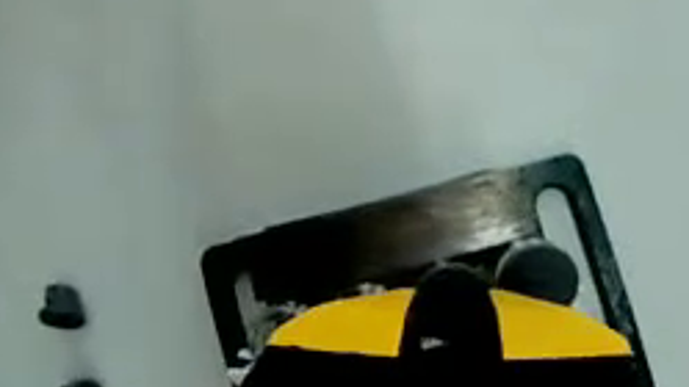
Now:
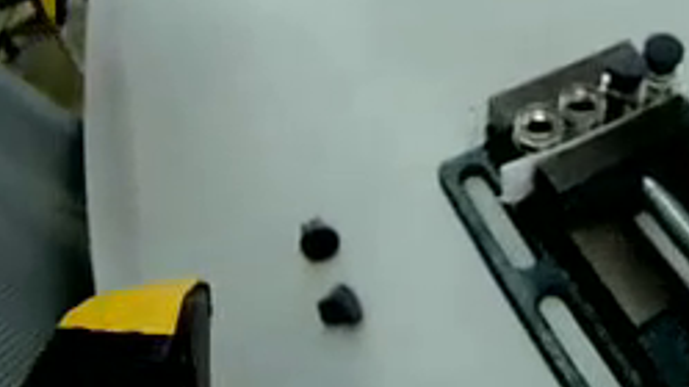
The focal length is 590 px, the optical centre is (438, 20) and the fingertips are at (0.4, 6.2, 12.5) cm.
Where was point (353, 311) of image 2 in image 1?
out of view
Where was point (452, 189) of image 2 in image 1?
[213, 279]
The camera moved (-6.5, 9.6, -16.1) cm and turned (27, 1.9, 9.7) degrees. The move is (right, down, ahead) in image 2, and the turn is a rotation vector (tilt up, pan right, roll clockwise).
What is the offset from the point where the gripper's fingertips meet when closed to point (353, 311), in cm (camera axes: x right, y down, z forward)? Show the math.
Same point in image 1: out of view, so can't triangulate
Depth by eye ≈ 22.1 cm
Right of the camera ≈ -3.5 cm
Down from the camera ≈ 12.0 cm
Offset = (right, down, depth) − fingertips = (-3.5, 12.0, 22.1) − (0.4, 6.2, 12.5) = (-3.9, 5.8, 9.6) cm
Would closing now pinch that exact spot? no
